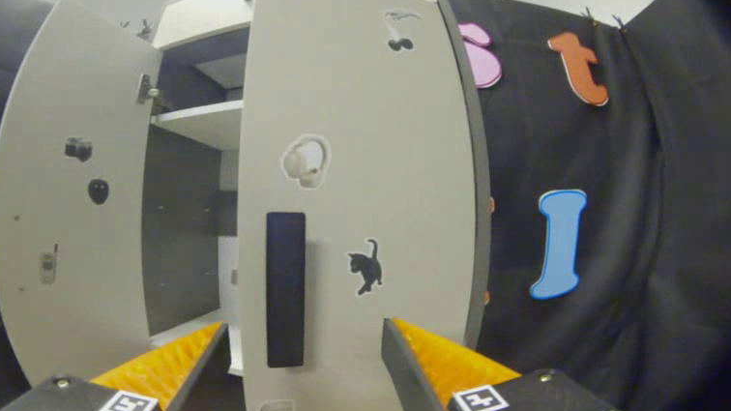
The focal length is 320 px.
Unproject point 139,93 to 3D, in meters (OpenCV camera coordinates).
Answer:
(-0.354, -0.209, 0.371)

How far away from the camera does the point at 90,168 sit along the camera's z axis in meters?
0.29

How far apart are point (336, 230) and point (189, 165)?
1.416 ft

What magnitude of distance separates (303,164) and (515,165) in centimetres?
64.1

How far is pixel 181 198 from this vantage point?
1.715 ft

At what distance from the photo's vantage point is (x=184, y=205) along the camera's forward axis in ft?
1.74

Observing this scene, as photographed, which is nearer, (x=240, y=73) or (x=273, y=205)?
(x=273, y=205)

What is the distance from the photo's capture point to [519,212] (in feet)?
2.38

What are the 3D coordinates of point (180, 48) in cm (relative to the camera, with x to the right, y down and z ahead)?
(-32.7, -33.6, 43.2)

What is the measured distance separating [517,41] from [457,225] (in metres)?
0.78

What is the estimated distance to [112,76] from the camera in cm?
30.8

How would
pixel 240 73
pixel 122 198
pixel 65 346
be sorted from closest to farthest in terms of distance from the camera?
pixel 65 346 → pixel 122 198 → pixel 240 73

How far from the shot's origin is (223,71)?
1.872ft

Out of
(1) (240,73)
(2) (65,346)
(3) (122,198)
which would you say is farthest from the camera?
(1) (240,73)

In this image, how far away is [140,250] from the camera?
395mm

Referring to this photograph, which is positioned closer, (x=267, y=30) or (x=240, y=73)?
(x=267, y=30)

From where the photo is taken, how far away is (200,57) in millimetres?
485

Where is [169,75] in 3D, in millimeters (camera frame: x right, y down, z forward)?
(-351, -278, 445)

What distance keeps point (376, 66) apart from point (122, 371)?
13.80 inches

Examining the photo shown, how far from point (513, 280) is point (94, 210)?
2.935 feet

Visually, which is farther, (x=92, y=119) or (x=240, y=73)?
(x=240, y=73)

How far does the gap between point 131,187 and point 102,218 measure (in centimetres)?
7.9

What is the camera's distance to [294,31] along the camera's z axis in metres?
0.26
